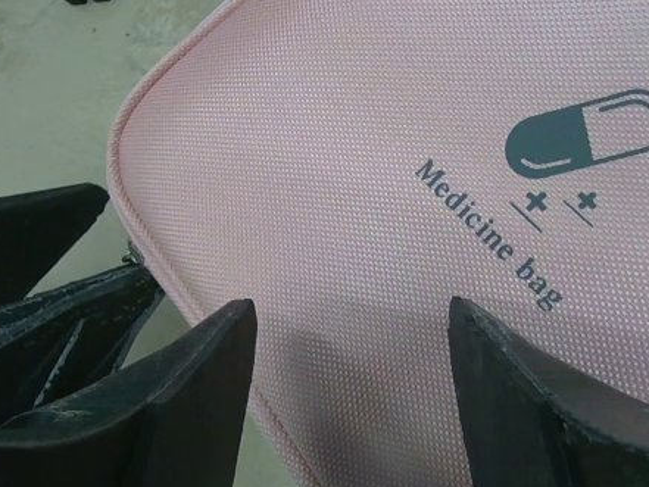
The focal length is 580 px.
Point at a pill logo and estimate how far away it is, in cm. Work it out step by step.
Position in the image: (626, 124)
Opposite edges: (581, 104), (596, 164)
Apparent size = sqrt((596 - 581)^2 + (164 - 104)^2) = 62 px
Physical size ≈ 1.6 cm
Distance = focal length * physical size / apparent size = 580 * 1.6 / 62 = 15.0 cm
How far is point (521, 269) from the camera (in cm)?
14.4
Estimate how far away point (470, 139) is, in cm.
15.5
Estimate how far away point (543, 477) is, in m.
0.08
